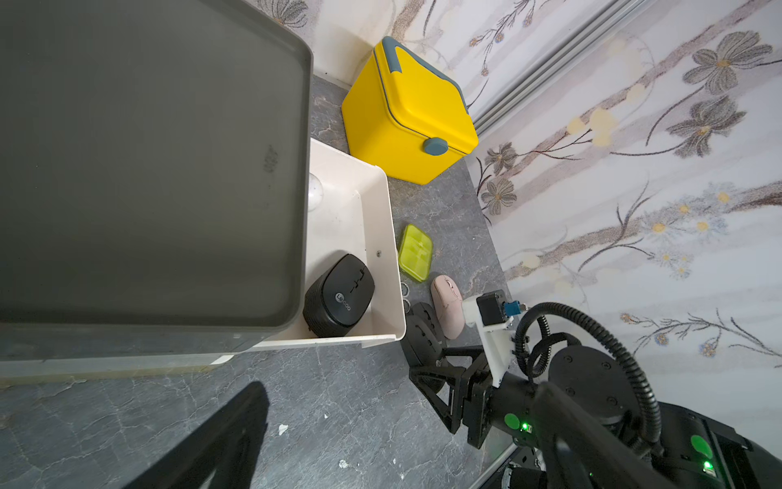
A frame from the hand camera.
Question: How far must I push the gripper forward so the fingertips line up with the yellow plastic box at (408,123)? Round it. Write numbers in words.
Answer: Forty centimetres.

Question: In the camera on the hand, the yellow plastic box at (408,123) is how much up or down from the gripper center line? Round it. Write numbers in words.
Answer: Up five centimetres.

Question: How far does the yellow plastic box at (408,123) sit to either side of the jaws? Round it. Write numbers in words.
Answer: Right two centimetres.

